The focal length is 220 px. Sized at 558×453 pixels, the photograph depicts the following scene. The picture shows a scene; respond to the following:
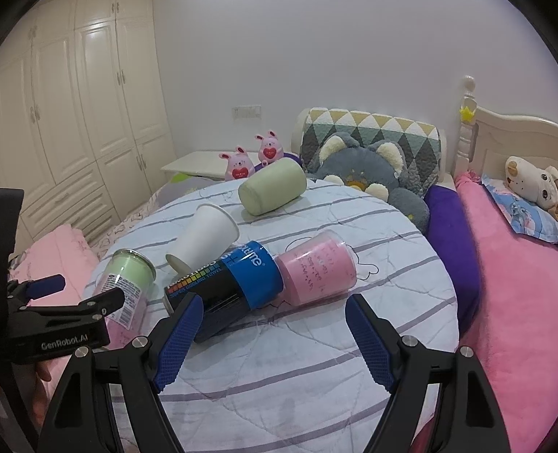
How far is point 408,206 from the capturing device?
0.693m

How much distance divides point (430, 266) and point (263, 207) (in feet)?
0.886

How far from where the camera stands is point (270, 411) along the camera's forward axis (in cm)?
13.6

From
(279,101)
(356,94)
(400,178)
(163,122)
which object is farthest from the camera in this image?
(163,122)

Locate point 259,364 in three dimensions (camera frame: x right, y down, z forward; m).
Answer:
(-0.017, 0.124, 0.175)

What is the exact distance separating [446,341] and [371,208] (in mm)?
257

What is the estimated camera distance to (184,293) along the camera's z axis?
17.8 centimetres

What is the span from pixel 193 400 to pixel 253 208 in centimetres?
29.4

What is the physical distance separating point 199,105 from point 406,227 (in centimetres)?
172.4

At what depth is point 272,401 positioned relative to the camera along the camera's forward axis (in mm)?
143

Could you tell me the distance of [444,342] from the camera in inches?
6.33

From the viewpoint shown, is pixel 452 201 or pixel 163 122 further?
pixel 163 122

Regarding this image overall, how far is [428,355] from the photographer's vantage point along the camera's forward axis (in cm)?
6.0

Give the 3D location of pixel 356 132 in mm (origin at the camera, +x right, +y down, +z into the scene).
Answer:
(348, -429, 908)

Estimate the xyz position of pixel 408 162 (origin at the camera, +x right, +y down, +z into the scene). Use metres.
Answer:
(0.550, -0.278, 0.810)

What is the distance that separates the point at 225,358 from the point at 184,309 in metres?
0.121

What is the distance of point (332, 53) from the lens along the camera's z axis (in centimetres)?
87.7

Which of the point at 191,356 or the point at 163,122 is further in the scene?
the point at 163,122

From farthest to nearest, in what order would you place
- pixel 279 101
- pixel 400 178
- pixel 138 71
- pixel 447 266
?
1. pixel 138 71
2. pixel 279 101
3. pixel 400 178
4. pixel 447 266

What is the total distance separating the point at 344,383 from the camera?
150 millimetres

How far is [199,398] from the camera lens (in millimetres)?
145

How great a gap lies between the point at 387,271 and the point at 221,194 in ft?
1.159

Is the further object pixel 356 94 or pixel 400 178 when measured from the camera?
pixel 356 94
